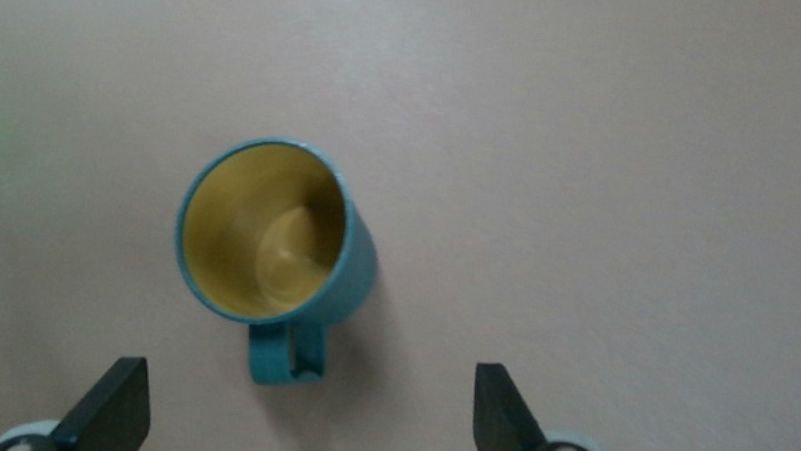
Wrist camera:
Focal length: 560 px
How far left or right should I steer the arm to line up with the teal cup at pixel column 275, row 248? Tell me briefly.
Should be 0.034 metres left.
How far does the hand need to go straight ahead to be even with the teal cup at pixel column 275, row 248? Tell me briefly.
Roughly 0.171 metres.
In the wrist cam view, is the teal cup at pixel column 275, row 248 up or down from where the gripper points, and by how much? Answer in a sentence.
Offset is 0.008 metres up.
